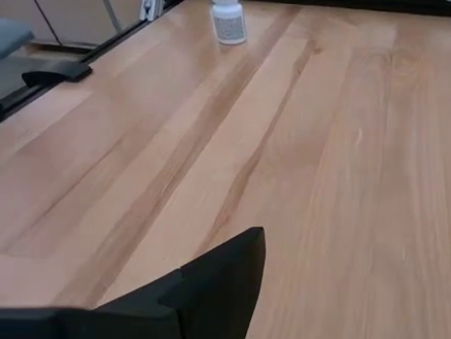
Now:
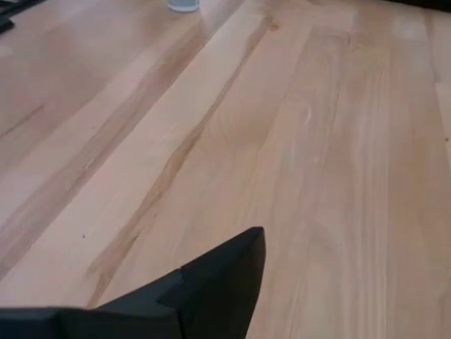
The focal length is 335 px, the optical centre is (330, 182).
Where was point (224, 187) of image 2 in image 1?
[286, 207]
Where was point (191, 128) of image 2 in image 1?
[250, 153]
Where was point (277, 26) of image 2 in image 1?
[320, 49]
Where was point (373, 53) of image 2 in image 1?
[416, 68]
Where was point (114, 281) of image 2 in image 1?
hidden
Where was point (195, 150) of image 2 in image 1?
[255, 174]
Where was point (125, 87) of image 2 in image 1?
[187, 118]
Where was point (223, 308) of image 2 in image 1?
on the gripper
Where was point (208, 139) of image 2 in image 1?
[267, 163]
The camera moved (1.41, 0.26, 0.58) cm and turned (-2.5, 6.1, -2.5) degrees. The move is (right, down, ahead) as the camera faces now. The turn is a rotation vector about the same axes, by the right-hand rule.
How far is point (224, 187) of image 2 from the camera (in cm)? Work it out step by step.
In image 1: (286, 207)
Lens distortion: small
Without the rotation = (286, 207) rotated by (2.5, -6.1, 2.5) degrees = (248, 190)
Disparity in x = 248 − 224 = 24 px
Pixels from centre = 248 − 330 = -82 px
Depth = (focal length × move right − pixels from centre × move ahead) ÷ disparity = (335 × 1.41 − (-82) × 0.58) ÷ 24 = (472.35 − (-47.56)) ÷ 24 = 519.91 ÷ 24 = 21.7 cm
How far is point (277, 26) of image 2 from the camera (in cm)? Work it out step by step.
In image 1: (320, 49)
Lens distortion: small
Without the rotation = (320, 49) rotated by (2.5, -6.1, 2.5) degrees = (290, 29)
Disparity in x = 290 − 277 = 13 px
Pixels from centre = 290 − 330 = -40 px
Depth = (focal length × move right − pixels from centre × move ahead) ÷ disparity = (335 × 1.41 − (-40) × 0.58) ÷ 13 = (472.35 − (-23.2)) ÷ 13 = 495.55 ÷ 13 = 38.1 cm
